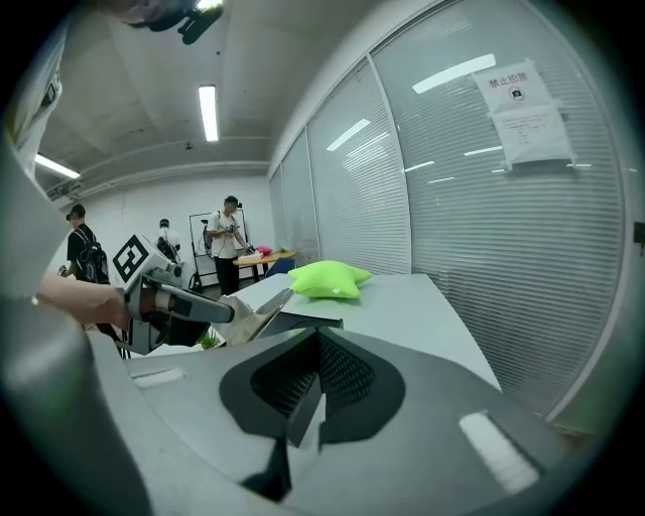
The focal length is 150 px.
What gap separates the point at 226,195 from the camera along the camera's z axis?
2.978m

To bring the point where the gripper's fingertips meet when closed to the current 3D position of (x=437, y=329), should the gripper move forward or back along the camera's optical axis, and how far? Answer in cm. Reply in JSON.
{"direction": "forward", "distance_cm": 21.8}

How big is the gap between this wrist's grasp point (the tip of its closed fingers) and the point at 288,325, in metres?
0.277

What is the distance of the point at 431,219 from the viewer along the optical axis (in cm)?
67.9

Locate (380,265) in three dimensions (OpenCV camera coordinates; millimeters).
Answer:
(408, 71, 1033)

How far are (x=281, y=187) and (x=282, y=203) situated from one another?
27.6 cm

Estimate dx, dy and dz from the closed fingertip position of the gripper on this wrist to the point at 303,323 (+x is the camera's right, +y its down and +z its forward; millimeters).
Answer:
(-38, 111, 245)

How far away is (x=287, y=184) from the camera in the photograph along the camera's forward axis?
2.294m

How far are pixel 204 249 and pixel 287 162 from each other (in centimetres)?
250.9

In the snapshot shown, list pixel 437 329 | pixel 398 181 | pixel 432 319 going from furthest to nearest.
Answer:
pixel 398 181 > pixel 432 319 > pixel 437 329

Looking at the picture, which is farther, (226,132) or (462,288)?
(226,132)

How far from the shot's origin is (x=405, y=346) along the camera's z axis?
0.983 feet

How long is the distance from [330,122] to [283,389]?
1728mm

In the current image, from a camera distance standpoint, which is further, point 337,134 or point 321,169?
point 321,169

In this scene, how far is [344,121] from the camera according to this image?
1023 mm

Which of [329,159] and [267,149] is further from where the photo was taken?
[267,149]

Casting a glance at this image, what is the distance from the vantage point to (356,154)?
101.6cm

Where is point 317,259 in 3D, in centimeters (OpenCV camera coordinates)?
(-5.5, 4.9, 182.7)

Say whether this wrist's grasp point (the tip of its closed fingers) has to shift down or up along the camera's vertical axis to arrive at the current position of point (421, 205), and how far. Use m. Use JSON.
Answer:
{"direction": "up", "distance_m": 0.322}

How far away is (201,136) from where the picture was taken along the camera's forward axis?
2.053m

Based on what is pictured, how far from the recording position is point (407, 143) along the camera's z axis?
674 mm

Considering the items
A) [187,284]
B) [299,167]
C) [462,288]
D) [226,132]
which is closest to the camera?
[462,288]

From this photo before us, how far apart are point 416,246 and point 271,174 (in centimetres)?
316.8

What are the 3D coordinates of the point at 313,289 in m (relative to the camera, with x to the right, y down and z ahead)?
(-0.033, 0.132, 0.578)

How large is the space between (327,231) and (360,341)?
4.954ft

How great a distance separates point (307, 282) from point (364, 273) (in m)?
0.265

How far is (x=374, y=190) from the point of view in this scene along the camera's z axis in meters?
0.955
